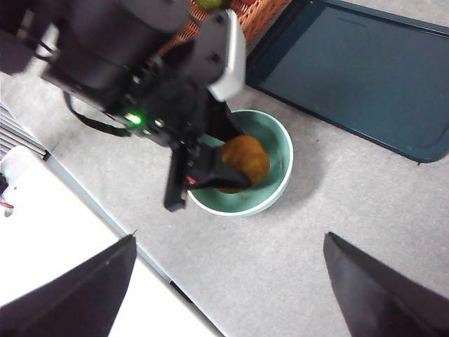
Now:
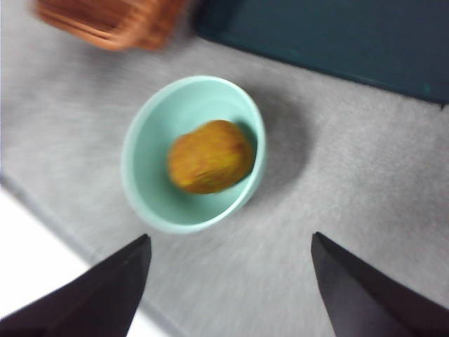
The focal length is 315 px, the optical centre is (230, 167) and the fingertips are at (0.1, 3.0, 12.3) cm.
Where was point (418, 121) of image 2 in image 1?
[400, 170]
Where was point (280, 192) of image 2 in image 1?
[293, 206]
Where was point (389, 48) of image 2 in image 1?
[386, 116]
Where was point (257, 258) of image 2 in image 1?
[268, 253]
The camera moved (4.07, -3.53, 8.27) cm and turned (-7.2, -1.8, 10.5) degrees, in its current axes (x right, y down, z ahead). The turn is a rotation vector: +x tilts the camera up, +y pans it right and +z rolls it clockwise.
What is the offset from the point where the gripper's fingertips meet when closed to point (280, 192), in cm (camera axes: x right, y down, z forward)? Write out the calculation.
Match in image 1: (293, 206)
Lens distortion: small
With the camera's turn undone = (293, 206) rotated by (7.2, 1.8, -10.5) degrees = (305, 154)
Parallax in y = 154 - 192 = -38 px
Pixels from centre = 154 - 167 = -13 px
Depth = (focal length · move down - pixels from centre · move ahead) / parallax = (315 · (-3.53) - (-13) · 8.27) / (-38) = (-1111.95 - (-107.51)) / (-38) = -1004.44 / (-38) = 26.4 cm
Right of the camera = (x - centre x) · depth / focal length = (280 - 230) · 26.4 / 315 = 4.2 cm
Down from the camera = (y - centre y) · depth / focal length = (192 - 167) · 26.4 / 315 = 2.1 cm
Offset = (right, down, depth) - fingertips = (4.2, 2.1, 26.4) - (0.1, 3.0, 12.3) = (4.1, -0.9, 14.1) cm
Between the fingers? no
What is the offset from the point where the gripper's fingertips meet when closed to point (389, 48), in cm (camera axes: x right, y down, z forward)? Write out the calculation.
Match in image 1: (386, 116)
Lens distortion: small
With the camera's turn undone = (386, 116) rotated by (7.2, 1.8, -10.5) degrees = (388, 43)
Parallax in y = 43 - 48 = -5 px, too small to triangulate
Depth ≈ 24.8 cm
Right of the camera = (x - centre x) · depth / focal length = (389 - 230) · 24.8 / 315 = 12.5 cm
Down from the camera = (y - centre y) · depth / focal length = (48 - 167) · 24.8 / 315 = -9.4 cm
Offset = (right, down, depth) - fingertips = (12.5, -9.4, 24.8) - (0.1, 3.0, 12.3) = (12.4, -12.4, 12.5) cm
Between the fingers? no
